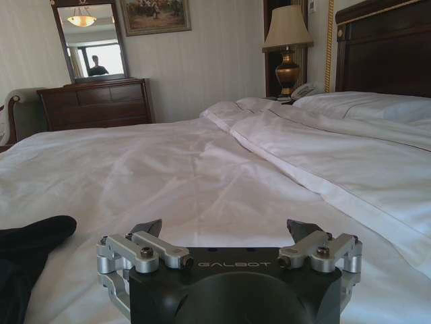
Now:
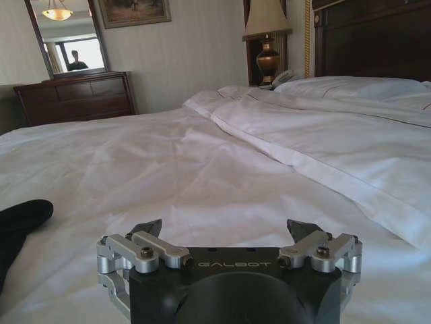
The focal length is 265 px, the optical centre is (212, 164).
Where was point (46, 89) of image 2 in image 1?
[67, 93]
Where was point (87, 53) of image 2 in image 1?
[108, 58]
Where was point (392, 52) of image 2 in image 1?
[420, 71]
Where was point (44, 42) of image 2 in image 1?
[68, 47]
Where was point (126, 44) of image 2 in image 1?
[146, 52]
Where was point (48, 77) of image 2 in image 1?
[69, 82]
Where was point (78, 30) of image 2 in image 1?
[100, 35]
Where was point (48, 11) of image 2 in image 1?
[73, 18]
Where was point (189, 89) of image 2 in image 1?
[206, 97]
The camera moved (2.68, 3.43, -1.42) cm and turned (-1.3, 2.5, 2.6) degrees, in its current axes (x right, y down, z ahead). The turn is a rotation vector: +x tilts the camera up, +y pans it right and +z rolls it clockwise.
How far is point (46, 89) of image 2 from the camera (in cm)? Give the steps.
In image 1: (67, 93)
Lens distortion: small
Without the rotation = (67, 93) rotated by (1.3, -2.5, -2.6) degrees = (47, 92)
Parallax in y = 92 - 89 = 3 px, too small to triangulate
Depth ≈ 280.8 cm
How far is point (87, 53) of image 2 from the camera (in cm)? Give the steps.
In image 1: (108, 58)
Lens distortion: small
Without the rotation = (108, 58) rotated by (1.3, -2.5, -2.6) degrees = (88, 54)
Parallax in x = 88 - 87 = 1 px, too small to triangulate
Depth ≈ 317.2 cm
